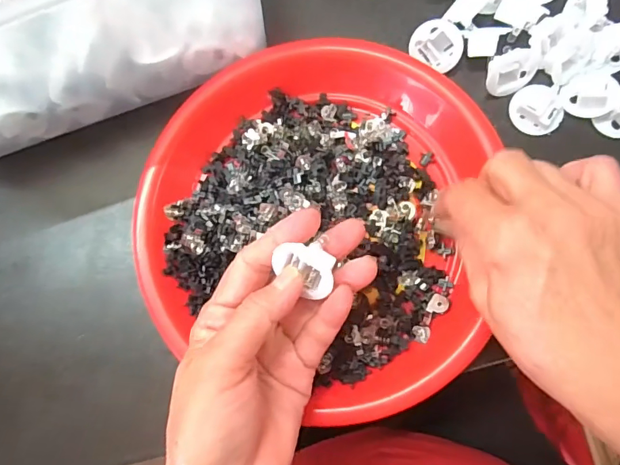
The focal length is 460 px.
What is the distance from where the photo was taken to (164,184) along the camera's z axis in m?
0.306

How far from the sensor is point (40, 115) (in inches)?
11.79

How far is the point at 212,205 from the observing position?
1.001 feet

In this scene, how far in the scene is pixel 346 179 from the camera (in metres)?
0.296

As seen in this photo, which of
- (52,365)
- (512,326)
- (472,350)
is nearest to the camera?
(512,326)

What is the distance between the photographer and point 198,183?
311mm

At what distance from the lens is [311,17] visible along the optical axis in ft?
1.519

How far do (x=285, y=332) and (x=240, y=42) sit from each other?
184 millimetres

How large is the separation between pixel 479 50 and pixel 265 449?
0.271 meters

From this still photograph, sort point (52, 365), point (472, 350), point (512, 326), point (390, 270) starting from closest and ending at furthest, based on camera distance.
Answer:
point (512, 326) → point (472, 350) → point (390, 270) → point (52, 365)

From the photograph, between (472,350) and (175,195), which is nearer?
(472,350)

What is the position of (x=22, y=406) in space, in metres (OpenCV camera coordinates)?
(-0.198, 0.120, 0.324)

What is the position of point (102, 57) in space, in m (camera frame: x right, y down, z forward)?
(-0.118, -0.100, 0.267)

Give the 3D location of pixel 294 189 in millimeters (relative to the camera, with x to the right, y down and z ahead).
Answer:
(-10, -27, 295)

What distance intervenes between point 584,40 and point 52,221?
0.374 meters

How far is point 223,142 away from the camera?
31.4 cm

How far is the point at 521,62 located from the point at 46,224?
0.338 metres

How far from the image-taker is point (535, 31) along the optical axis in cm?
28.7

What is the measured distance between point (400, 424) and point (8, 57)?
40.6 centimetres

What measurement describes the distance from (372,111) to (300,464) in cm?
27.5

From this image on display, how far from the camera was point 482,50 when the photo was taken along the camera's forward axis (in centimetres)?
30.0

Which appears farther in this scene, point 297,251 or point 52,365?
point 52,365

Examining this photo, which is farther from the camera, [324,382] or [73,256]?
[73,256]
